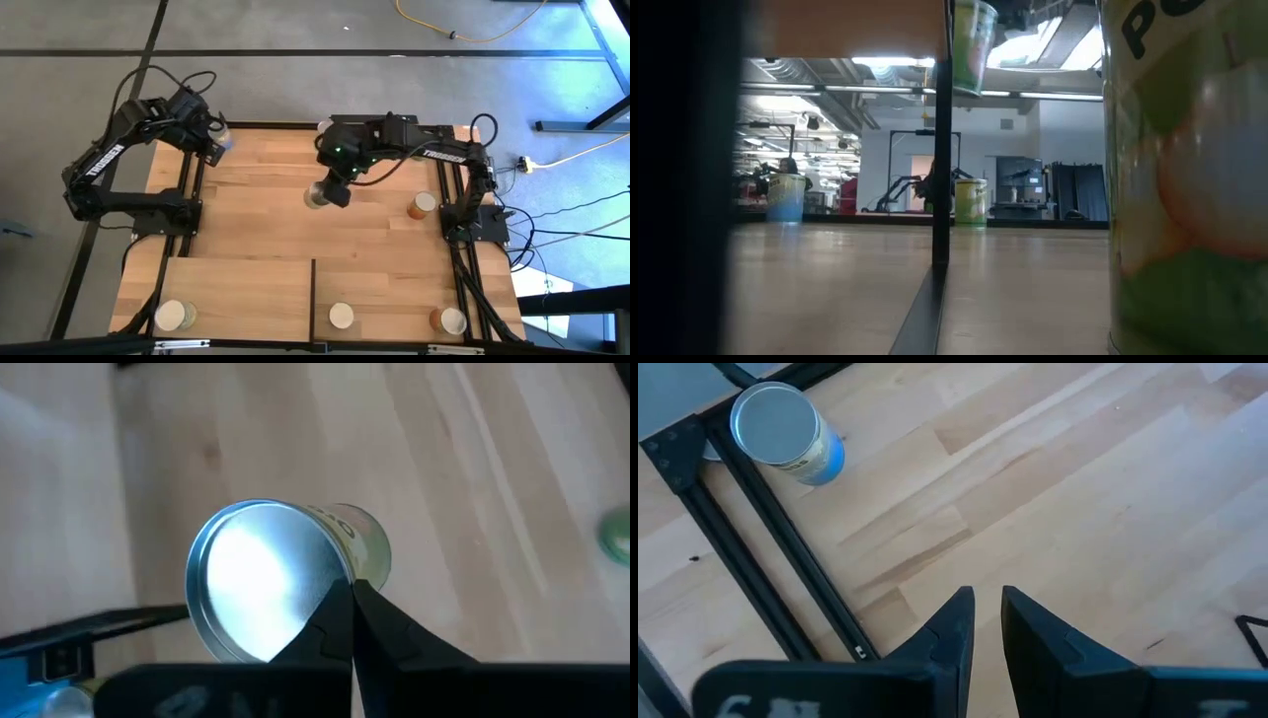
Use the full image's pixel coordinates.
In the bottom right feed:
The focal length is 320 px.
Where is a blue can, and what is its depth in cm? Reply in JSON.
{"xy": [785, 430], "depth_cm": 26.2}
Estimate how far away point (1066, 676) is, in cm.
5.6
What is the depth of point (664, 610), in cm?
33.6
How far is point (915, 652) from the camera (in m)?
0.062
